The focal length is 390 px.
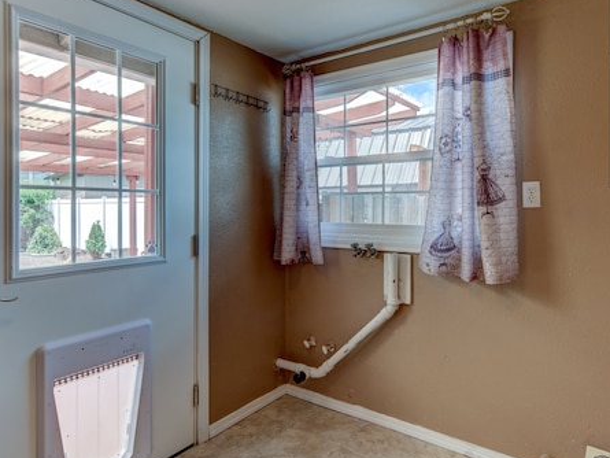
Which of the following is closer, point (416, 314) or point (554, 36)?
point (554, 36)

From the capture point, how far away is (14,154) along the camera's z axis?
4.79ft

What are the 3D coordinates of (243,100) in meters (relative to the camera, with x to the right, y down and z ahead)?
(-0.35, -0.75, 2.26)

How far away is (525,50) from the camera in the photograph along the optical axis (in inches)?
65.7

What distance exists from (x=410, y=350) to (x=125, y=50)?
2.02m

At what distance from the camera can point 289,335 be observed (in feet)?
8.56

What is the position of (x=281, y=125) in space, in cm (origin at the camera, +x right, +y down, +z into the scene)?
(-14, -67, 249)

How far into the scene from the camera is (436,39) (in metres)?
1.92

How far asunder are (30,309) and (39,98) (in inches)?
31.2

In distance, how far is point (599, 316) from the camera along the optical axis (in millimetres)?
1572

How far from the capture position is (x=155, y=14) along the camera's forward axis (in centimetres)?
182

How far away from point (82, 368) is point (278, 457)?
39.2 inches

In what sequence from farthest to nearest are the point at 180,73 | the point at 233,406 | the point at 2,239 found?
the point at 233,406
the point at 180,73
the point at 2,239

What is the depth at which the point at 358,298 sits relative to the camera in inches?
89.4

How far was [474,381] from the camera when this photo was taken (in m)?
1.90

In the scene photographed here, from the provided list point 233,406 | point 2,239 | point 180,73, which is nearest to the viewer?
point 2,239

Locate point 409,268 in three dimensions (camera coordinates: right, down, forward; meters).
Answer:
(0.56, 0.21, 2.07)

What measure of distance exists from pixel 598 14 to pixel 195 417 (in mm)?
2623

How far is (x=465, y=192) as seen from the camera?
68.1 inches

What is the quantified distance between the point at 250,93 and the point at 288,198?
658 millimetres

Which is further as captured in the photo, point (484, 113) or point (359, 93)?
point (359, 93)

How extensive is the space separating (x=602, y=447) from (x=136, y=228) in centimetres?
221

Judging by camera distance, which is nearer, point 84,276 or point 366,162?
point 84,276
